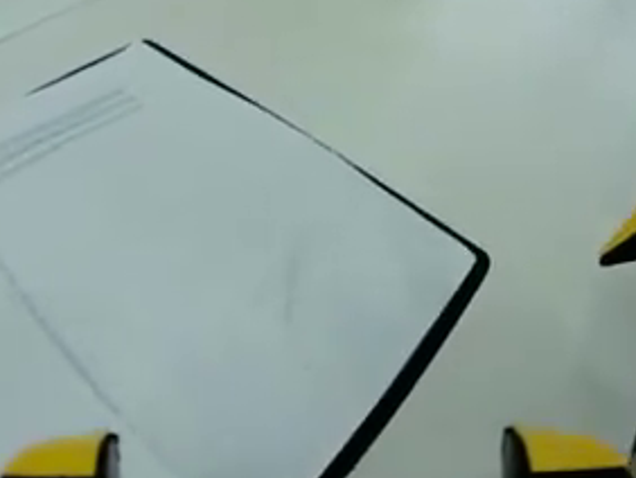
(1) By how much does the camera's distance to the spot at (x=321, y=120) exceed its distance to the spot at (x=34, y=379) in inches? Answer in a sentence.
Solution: Depth-wise, the spot at (x=321, y=120) exceeds the spot at (x=34, y=379) by 6.0 in.
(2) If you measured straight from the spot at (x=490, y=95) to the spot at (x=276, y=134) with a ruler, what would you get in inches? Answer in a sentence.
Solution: Between the spot at (x=490, y=95) and the spot at (x=276, y=134), the distance is 8.6 in.
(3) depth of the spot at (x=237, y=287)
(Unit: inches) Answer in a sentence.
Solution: The camera is separated from the spot at (x=237, y=287) by 8.7 in.
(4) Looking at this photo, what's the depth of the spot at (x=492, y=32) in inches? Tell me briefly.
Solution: The depth of the spot at (x=492, y=32) is 19.5 in.
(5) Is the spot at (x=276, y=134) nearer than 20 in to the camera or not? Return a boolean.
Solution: True
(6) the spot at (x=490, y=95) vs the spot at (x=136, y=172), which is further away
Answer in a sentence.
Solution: Depth comparison of the spot at (x=490, y=95) and the spot at (x=136, y=172): the farther is the spot at (x=490, y=95).
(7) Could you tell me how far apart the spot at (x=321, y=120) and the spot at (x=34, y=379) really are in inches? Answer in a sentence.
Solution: The distance from the spot at (x=321, y=120) to the spot at (x=34, y=379) is 9.6 in.
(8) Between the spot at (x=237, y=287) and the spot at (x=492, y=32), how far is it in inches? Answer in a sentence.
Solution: The direct distance between the spot at (x=492, y=32) and the spot at (x=237, y=287) works out to 17.8 in.
